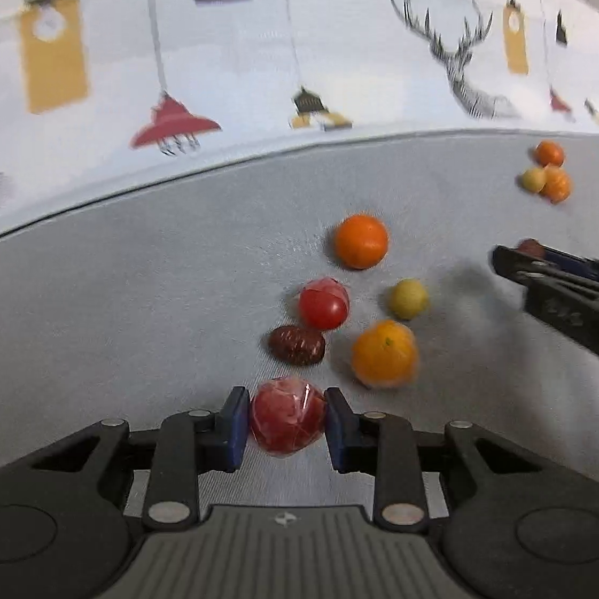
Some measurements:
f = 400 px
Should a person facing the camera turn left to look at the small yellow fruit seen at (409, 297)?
Yes
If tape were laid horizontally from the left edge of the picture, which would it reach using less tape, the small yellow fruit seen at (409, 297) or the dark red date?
The dark red date
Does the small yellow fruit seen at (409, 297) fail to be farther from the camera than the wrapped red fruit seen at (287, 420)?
No
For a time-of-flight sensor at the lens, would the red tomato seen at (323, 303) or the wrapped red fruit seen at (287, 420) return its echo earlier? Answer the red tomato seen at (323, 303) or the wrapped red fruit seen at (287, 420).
The wrapped red fruit
